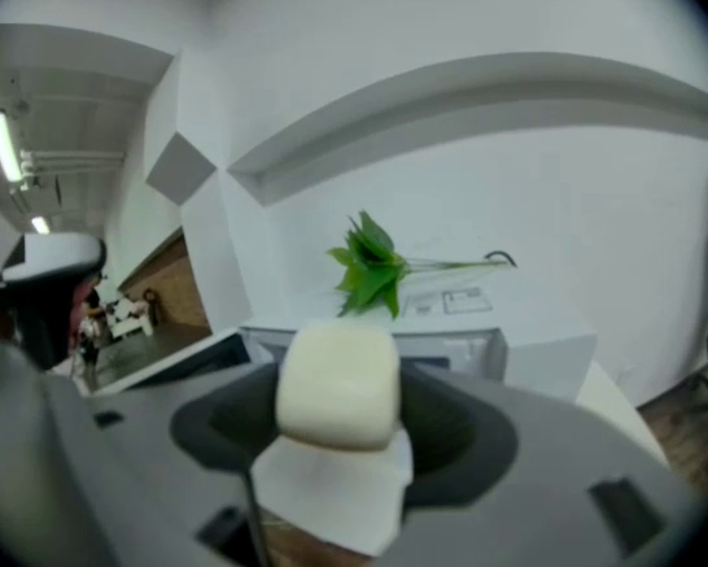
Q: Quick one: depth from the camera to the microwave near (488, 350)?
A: 15.4 cm, roughly.
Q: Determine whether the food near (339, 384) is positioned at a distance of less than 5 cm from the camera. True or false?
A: false
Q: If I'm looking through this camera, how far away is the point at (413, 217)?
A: I'd say 55.5 cm.
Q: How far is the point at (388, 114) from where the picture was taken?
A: That's 48.4 cm.
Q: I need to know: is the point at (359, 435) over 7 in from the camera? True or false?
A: false
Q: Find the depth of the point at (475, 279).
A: Roughly 25.8 cm.
